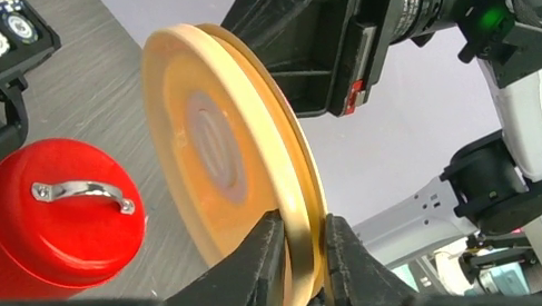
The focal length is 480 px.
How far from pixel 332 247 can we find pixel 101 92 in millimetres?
622

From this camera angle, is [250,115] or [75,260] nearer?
[250,115]

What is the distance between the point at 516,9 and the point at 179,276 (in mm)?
491

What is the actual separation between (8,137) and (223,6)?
1.343 ft

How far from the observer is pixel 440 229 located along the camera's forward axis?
0.53m

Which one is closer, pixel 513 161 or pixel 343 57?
pixel 343 57

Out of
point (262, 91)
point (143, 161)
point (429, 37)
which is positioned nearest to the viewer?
point (262, 91)

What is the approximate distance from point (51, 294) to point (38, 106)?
1.018ft

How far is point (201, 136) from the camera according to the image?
180 mm

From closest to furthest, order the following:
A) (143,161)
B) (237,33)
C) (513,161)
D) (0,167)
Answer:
(237,33)
(0,167)
(513,161)
(143,161)

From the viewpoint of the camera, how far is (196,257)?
65.8 centimetres

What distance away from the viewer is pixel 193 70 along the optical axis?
0.16 m

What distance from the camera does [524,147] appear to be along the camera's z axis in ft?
1.40

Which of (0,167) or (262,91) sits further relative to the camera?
(0,167)

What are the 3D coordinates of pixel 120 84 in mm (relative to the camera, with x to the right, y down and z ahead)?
(-216, -100, 718)

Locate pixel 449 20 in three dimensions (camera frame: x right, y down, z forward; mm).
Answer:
(110, -81, 289)

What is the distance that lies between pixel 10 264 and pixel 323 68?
0.747 feet

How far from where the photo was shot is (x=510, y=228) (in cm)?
49.9

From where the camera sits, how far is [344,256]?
0.331 ft

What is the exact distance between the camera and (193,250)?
660mm

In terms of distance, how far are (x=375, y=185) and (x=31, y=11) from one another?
0.62m

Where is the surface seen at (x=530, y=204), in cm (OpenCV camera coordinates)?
(26.3, 5.2, 46.5)

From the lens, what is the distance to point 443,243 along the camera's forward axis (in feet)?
1.77
